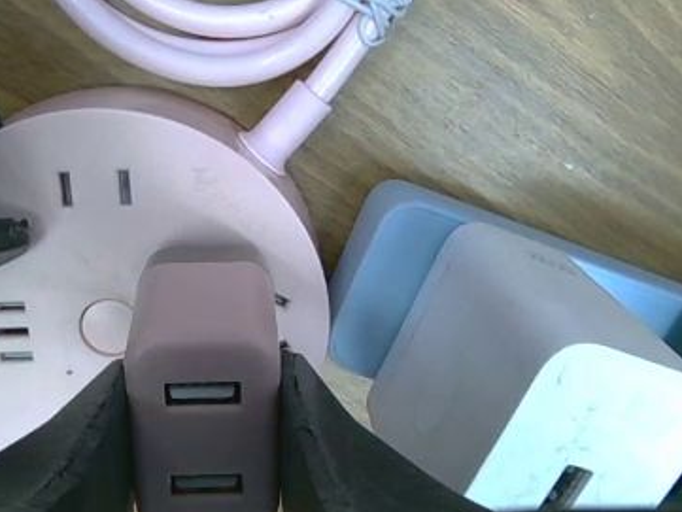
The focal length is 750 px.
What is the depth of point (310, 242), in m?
0.169
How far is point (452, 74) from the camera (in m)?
0.181
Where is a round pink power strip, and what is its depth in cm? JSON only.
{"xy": [116, 176], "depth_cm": 16.3}
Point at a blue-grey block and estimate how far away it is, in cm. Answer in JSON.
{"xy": [407, 221], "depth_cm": 17.0}
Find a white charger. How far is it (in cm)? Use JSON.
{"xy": [524, 388], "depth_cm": 12.0}
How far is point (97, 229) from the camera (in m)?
0.167
